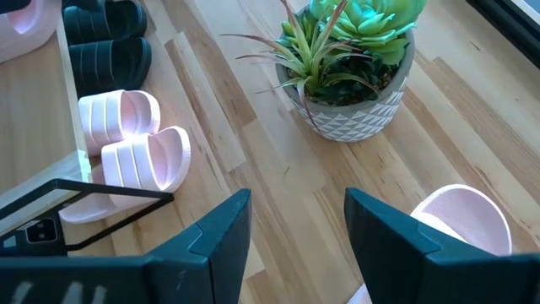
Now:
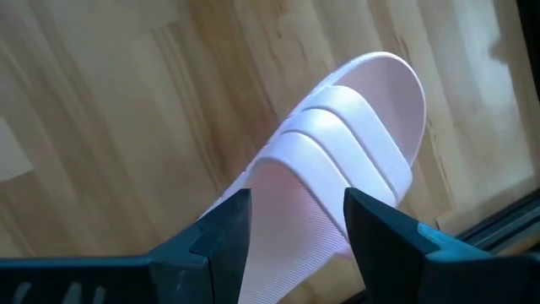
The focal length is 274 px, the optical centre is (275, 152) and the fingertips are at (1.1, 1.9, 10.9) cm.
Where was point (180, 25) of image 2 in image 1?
[327, 187]
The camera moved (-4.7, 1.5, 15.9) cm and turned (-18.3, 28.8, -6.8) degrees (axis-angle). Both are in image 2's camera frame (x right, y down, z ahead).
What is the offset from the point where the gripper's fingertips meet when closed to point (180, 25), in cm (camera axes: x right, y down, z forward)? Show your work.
Match in image 1: (327, 187)
Lens distortion: small
Corrected for the turn = (327, 187) rotated by (18.3, -28.8, 6.8) degrees = (185, 94)
Parallax in y = 94 − 25 = 69 px
Pixels from centre = 94 − 152 = -58 px
Depth = (focal length × move down − pixels from centre × move ahead) / parallax = (274 × 1.5 − (-58) × 15.9) / 69 = (411 − (-922.2)) / 69 = 1333.2 / 69 = 19.3 cm
Right of the camera = (x − centre x) × depth / focal length = (180 − 275) × 19.3 / 274 = -6.7 cm
Down from the camera = (y − centre y) × depth / focal length = (25 − 152) × 19.3 / 274 = -8.9 cm
Offset = (right, down, depth) − fingertips = (-6.7, -8.9, 19.3) − (1.1, 1.9, 10.9) = (-7.8, -10.8, 8.4) cm
Is that point where the fingertips would close? no
